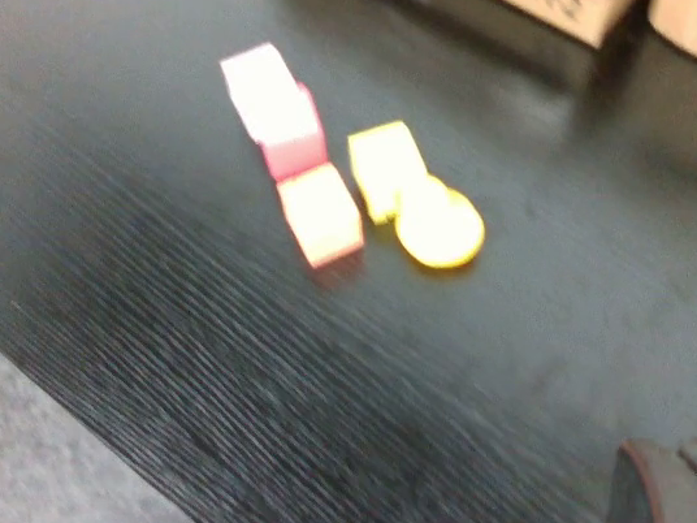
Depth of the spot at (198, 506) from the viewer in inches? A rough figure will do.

approx. 16 inches

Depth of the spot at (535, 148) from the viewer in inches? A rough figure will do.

approx. 20 inches

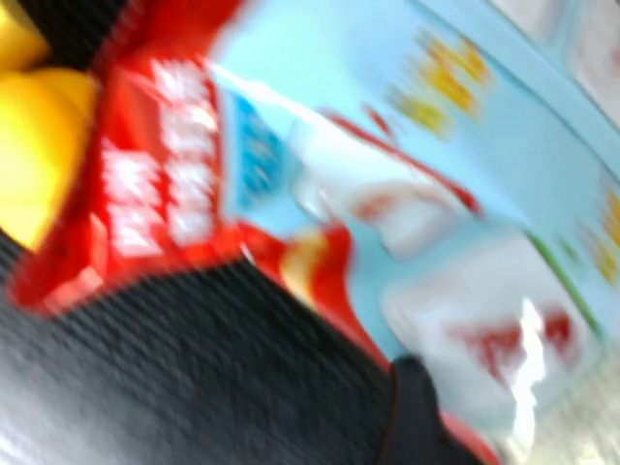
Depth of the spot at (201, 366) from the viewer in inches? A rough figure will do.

approx. 8 inches

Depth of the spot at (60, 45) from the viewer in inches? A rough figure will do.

approx. 7 inches

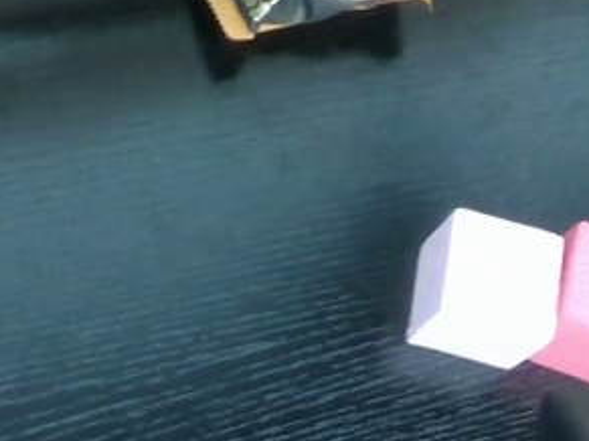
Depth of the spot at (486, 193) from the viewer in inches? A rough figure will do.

approx. 18 inches

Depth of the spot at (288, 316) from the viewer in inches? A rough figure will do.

approx. 16 inches

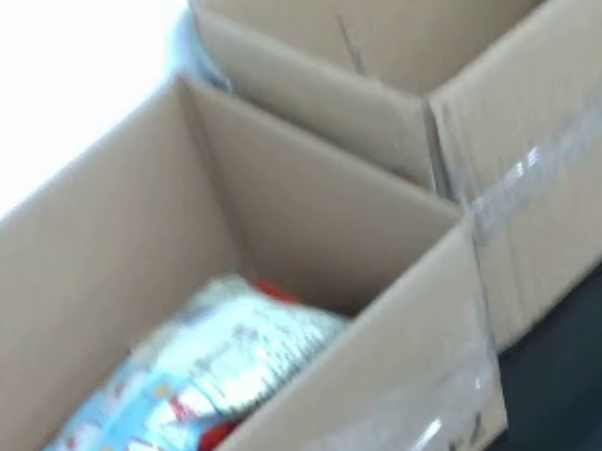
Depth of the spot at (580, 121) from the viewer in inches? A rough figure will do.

approx. 23 inches

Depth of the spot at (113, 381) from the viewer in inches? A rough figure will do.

approx. 24 inches

